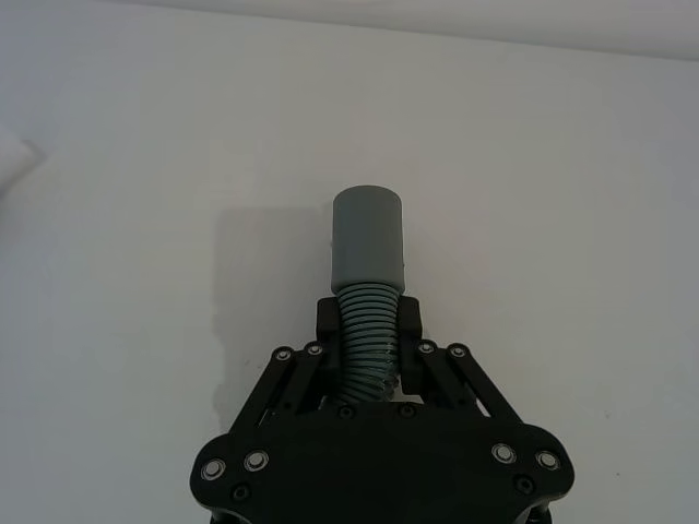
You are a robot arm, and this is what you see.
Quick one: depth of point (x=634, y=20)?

275 mm

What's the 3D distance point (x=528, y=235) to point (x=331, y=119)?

120 mm

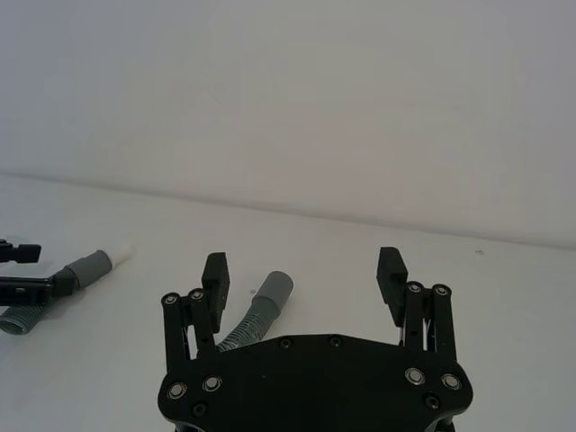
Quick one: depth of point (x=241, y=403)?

97 mm

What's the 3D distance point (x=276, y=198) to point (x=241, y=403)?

404 mm

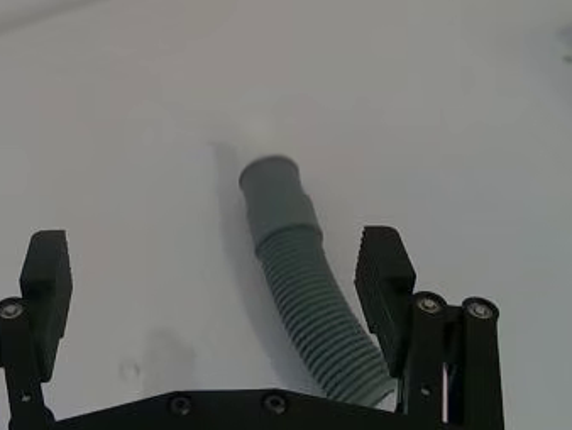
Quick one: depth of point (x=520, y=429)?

243 mm

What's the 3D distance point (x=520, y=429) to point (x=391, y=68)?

181 mm

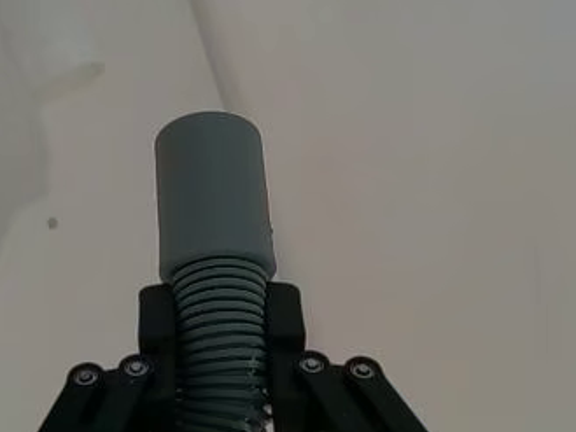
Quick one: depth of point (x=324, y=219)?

455 mm

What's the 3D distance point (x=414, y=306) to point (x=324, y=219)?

78 mm

